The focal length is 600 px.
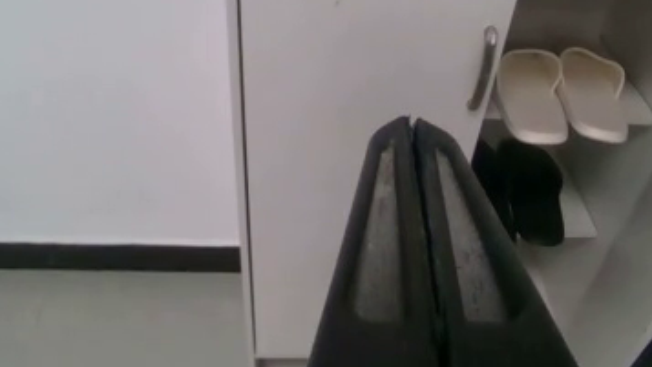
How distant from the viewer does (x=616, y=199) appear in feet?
2.106

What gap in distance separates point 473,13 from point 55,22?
1.576 feet

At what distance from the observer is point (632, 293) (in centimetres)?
62.0

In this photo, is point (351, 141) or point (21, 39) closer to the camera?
point (351, 141)

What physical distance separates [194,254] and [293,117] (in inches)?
20.21

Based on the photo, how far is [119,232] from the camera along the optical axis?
2.968ft

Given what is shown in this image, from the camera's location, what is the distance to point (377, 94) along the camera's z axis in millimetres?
469

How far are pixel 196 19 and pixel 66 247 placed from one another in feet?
1.444

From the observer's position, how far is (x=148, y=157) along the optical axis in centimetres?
81.0

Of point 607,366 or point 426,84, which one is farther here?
point 607,366

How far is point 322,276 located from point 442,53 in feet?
0.920

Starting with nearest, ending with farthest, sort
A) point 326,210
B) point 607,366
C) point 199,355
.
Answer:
point 326,210 < point 607,366 < point 199,355

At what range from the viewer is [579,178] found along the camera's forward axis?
735 millimetres

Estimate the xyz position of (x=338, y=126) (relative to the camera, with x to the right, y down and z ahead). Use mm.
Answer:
(11, -47, 490)

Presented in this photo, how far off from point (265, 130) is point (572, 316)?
19.94 inches

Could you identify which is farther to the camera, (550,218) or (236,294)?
(236,294)

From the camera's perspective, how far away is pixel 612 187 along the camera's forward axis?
2.139 ft

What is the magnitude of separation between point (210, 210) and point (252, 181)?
374 mm

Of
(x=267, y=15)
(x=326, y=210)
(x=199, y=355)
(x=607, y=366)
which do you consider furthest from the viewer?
(x=199, y=355)

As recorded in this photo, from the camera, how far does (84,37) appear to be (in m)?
0.687

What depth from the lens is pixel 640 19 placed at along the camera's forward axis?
604mm

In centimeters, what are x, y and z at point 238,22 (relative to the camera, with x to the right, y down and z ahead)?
(-6.1, -11.2, 41.6)

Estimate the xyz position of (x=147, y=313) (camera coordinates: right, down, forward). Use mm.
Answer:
(-264, 191, 908)
